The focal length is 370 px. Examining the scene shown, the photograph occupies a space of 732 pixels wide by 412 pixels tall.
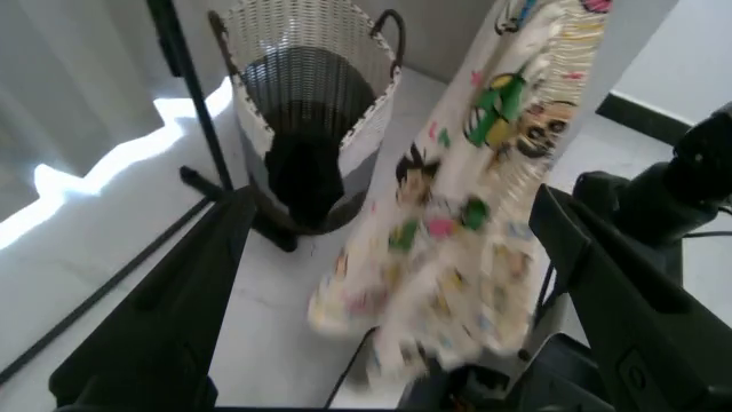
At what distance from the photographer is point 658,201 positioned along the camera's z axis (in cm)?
41.2

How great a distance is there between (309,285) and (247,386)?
0.253 metres

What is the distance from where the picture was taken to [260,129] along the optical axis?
1.925 feet

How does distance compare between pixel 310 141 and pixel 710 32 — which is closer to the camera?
pixel 310 141

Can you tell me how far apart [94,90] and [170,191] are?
32.1 centimetres

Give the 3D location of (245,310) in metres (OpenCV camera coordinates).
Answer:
(-0.268, 0.232, 0.852)

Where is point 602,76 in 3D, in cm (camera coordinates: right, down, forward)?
(40.8, -22.8, 62.2)

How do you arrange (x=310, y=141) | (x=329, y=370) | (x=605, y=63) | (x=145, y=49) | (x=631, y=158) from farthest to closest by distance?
(x=631, y=158), (x=145, y=49), (x=329, y=370), (x=605, y=63), (x=310, y=141)

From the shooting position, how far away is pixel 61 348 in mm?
765

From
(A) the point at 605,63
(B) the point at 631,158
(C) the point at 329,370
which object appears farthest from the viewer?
(B) the point at 631,158

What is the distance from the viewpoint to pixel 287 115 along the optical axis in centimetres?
104.9

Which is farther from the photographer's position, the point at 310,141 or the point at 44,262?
the point at 44,262

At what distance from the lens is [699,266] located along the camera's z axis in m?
1.086

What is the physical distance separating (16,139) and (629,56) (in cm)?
129.7

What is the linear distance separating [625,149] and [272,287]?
49.01 inches

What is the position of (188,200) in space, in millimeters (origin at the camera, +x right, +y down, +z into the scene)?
(-472, -24, 1004)

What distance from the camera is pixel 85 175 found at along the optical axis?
1.006 meters

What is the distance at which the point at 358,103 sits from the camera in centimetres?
95.7

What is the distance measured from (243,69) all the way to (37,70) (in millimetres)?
474

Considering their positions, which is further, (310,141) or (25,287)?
(25,287)

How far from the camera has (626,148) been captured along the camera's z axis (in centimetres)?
126.7

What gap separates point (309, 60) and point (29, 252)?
32.40 inches

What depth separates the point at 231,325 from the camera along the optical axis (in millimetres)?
831
